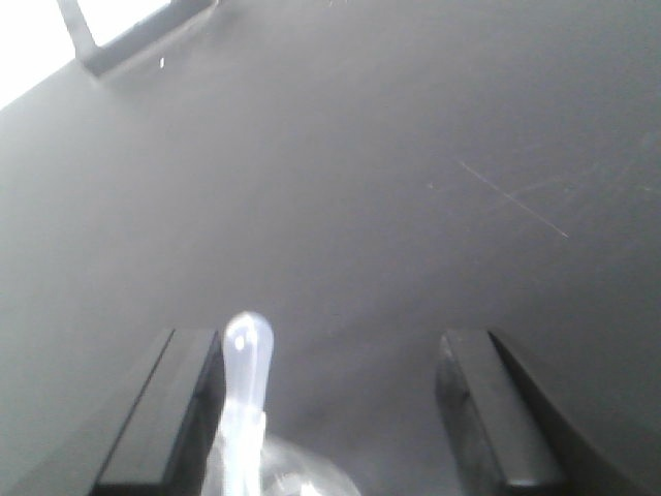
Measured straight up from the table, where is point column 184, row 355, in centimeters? About 12.2 centimetres.
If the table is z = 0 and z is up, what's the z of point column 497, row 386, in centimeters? About 10.0 centimetres.
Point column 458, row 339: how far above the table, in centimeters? About 9.5 centimetres.
